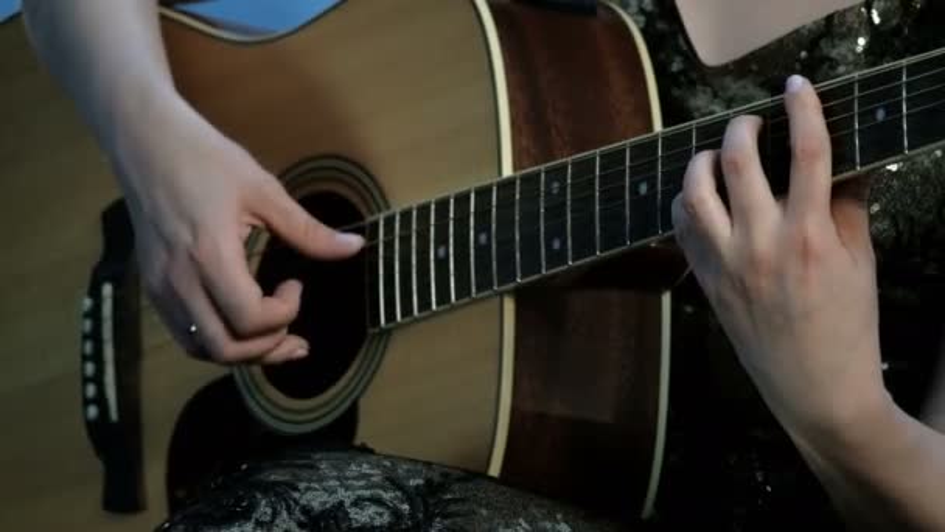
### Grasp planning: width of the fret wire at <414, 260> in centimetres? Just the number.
0.2

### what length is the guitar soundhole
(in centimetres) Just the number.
10.2

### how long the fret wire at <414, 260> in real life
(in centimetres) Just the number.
5.2

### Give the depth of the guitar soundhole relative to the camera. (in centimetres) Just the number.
95.3

